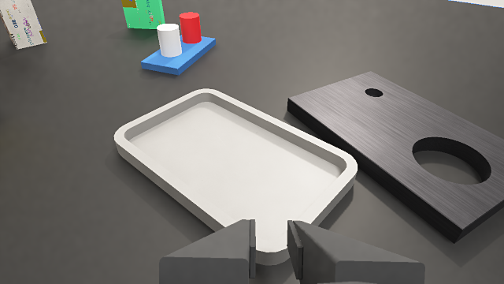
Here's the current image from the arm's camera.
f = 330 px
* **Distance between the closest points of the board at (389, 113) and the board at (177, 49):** 5.5 in
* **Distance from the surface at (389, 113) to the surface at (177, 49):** 9.9 in
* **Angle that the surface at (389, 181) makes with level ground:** 90 deg
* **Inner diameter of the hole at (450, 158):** 2.1 in
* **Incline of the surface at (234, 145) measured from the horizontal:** 0 deg
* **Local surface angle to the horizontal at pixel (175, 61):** 0 deg
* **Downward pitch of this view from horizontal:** 38 deg
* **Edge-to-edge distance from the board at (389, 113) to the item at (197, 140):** 0.3 in
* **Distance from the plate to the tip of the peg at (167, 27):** 1.3 in
